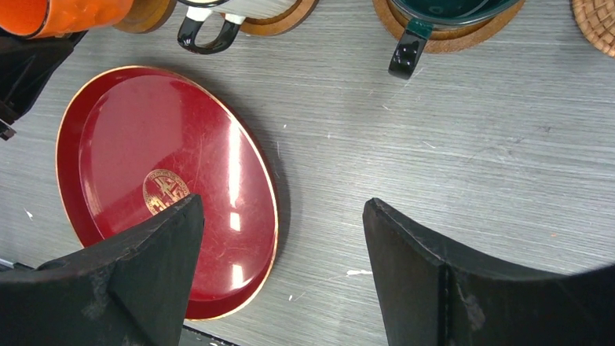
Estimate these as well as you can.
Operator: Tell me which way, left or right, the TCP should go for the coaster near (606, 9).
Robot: right
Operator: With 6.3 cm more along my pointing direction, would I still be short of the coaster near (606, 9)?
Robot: yes
